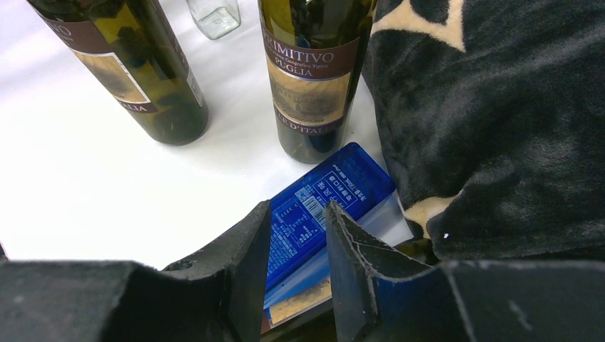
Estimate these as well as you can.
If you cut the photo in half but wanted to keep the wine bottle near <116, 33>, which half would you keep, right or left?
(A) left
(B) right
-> (A)
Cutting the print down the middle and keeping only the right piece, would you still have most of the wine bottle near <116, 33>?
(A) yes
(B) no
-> (B)
